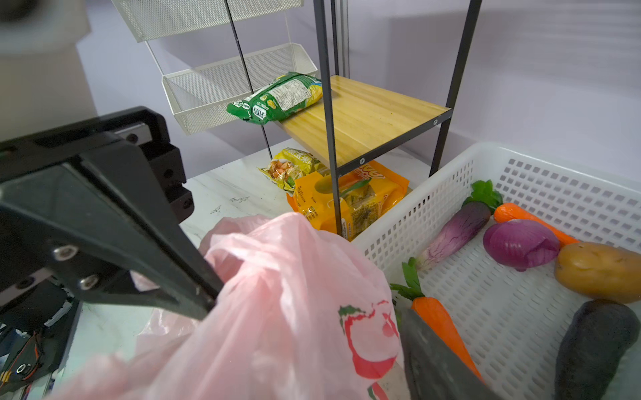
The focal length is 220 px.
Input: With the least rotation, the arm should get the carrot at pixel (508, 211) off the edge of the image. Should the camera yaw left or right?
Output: Left.
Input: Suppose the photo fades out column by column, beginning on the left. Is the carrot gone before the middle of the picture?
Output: No.
